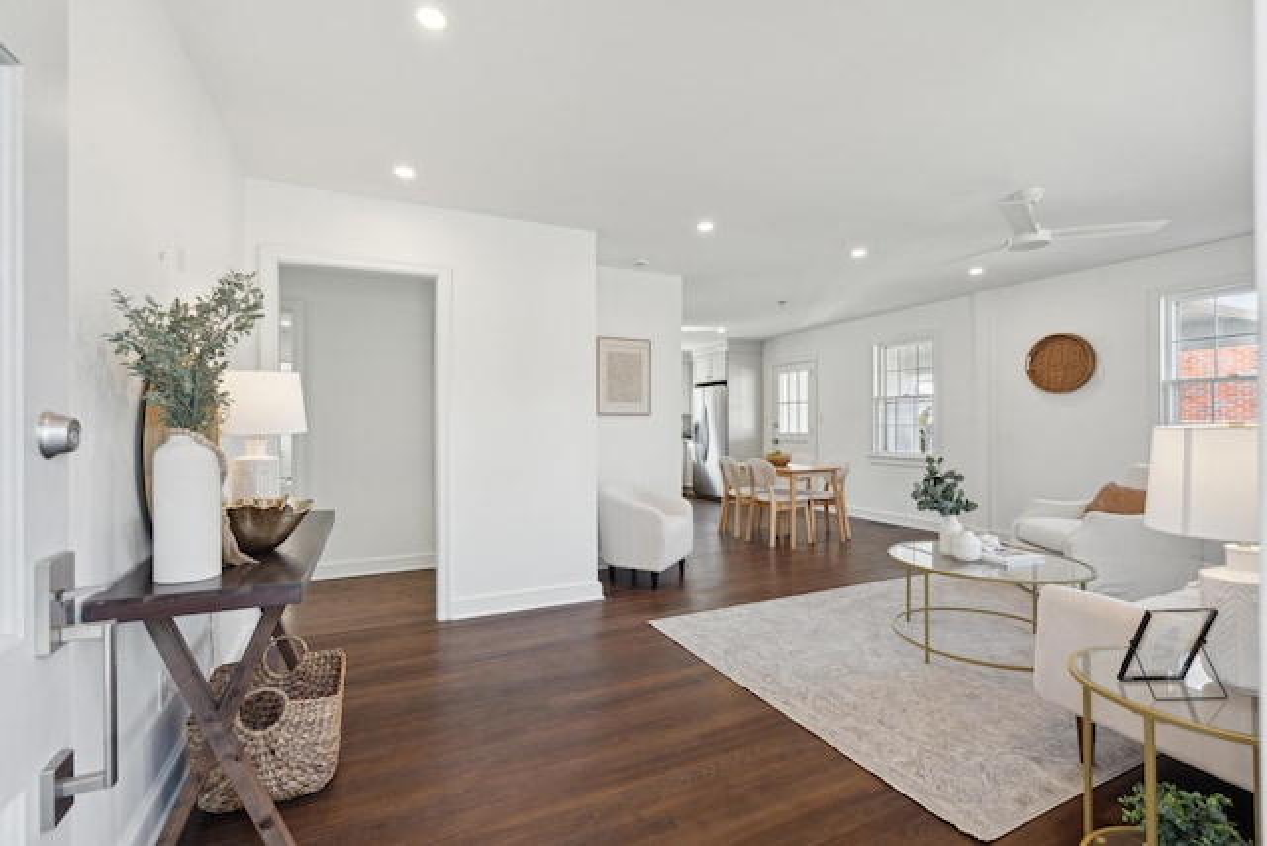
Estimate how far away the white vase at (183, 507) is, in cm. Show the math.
Edge pixels: (187, 430), (187, 584)
Real span ≈ 37.6 cm
Span in pixels = 584 − 430 = 154 px
Focal length ≈ 590 px
Depth = focal length × real span / span in pixels = 590 × 37.6 / 154 = 144.1 cm
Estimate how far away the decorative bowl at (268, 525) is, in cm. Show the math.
Edge pixels: (226, 516), (311, 506)
Real span ≈ 24.8 cm
Span in pixels = √((311 − 226)² + (516 − 506)²) = 86 px
Depth = focal length × real span / span in pixels = 590 × 24.8 / 86 = 170.1 cm
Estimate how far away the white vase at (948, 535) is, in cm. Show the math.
Edge pixels: (952, 514), (947, 555)
Real span ≈ 23.0 cm
Span in pixels = √((952 − 947)² + (555 − 514)²) = 41 px
Depth = focal length × real span / span in pixels = 590 × 23.0 / 41 = 331.0 cm
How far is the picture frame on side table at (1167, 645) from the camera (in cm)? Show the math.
Edge pixels: (1117, 679), (1215, 609)
Real span ≈ 33.1 cm
Span in pixels = √((1215 − 1117)² + (679 − 609)²) = 120 px
Depth = focal length × real span / span in pixels = 590 × 33.1 / 120 = 162.7 cm
